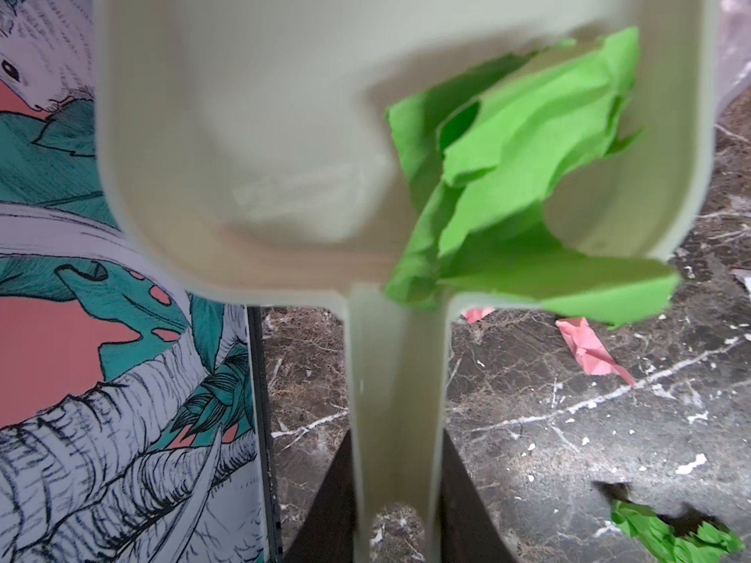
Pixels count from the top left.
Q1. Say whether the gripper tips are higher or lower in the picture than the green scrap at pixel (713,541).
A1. The gripper tips are higher in the picture.

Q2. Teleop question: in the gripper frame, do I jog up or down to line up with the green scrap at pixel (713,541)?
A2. It's down in the gripper's frame.

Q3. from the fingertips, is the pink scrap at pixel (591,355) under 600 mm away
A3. Yes.

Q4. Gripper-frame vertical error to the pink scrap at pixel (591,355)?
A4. Go 161 mm down.

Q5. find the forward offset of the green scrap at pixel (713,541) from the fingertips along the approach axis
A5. Roughly 102 mm ahead of the tips.

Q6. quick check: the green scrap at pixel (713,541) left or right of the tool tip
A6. right

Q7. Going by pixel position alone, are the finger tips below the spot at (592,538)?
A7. No.

